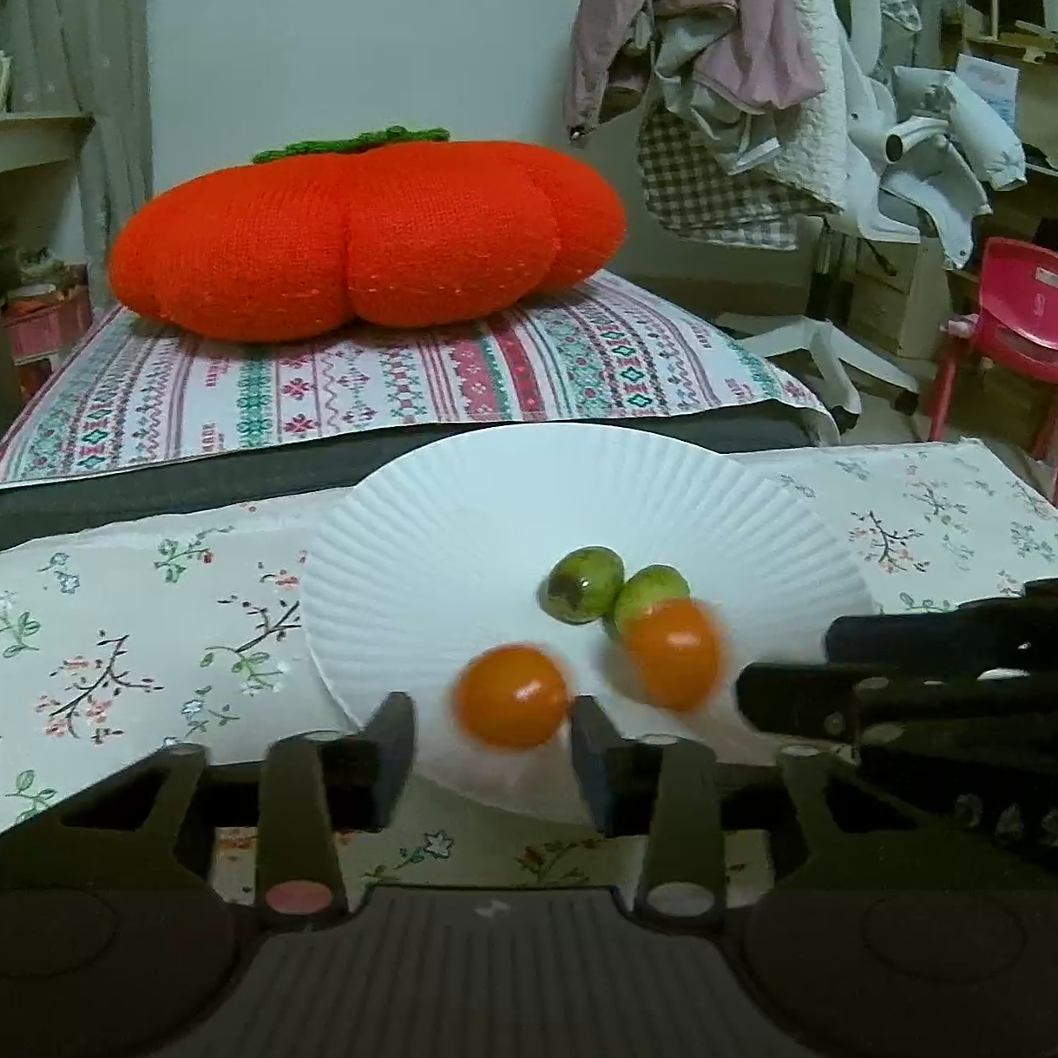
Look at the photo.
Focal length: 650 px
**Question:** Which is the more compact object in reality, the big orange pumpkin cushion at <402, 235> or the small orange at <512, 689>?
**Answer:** small orange

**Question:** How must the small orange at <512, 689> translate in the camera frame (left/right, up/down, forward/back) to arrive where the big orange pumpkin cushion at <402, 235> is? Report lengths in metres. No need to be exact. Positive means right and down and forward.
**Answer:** (-0.05, -0.20, +0.16)

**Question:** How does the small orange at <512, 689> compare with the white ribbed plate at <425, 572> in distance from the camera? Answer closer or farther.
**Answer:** closer

